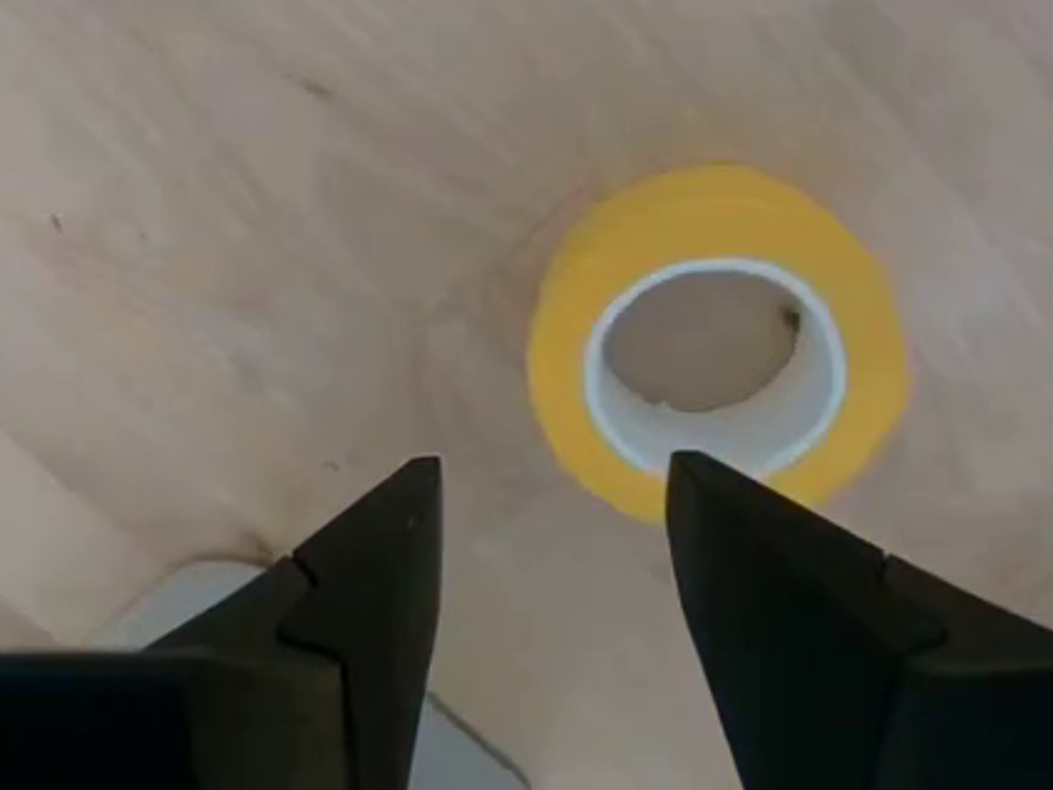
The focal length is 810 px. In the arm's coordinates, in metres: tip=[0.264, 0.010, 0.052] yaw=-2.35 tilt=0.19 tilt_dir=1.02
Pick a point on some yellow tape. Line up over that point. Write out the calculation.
Yellow tape: pixel (716, 373)
Going straight down, the gripper lands at: (573, 380)
Offset right in the image ≈ 0.028 m
Offset up in the image ≈ -0.008 m
Image right, in the arm's axes = (cos(yaw), sin(yaw)) = (cos(-2.35), sin(-2.35)) = (-0.703, -0.711)
Image up, in the arm's axes = (-sin(yaw), cos(yaw)) = (0.711, -0.703)
Move = offset right · image right + offset up · image up = 0.028 · (-0.703, -0.711) + (-0.008) · (0.711, -0.703) = (-0.025, -0.014) m
New position = tip + move = (0.264, 0.010) + (-0.025, -0.014) = (0.239, -0.004) m
Length of the move = √((-0.025)² + (-0.014)²) = 0.029 m
Lined up already (within 0.02 m)? 0.029 ≥ 0.02, so no
